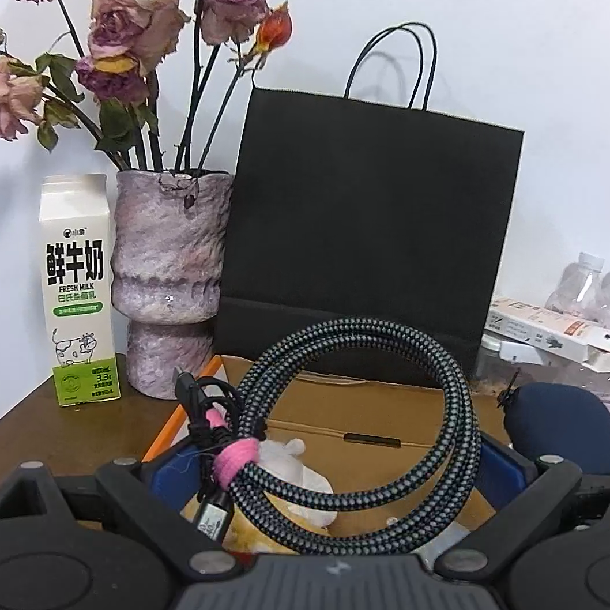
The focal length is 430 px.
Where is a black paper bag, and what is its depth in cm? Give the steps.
Position in the image: (362, 207)
Edge pixels: (230, 218), (499, 259)
Apparent size = sqrt((499 - 230)^2 + (259 - 218)^2) = 272 px
Actual size: about 24.8 cm
Depth = focal length * actual size / apparent size = 430 * 24.8 / 272 = 39.2 cm
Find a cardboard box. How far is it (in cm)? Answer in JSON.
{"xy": [564, 335], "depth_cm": 38.0}
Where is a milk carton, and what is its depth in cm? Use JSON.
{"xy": [74, 257], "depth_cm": 34.6}
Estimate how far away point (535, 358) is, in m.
0.403
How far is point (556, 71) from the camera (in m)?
0.405
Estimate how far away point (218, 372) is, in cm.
39.1
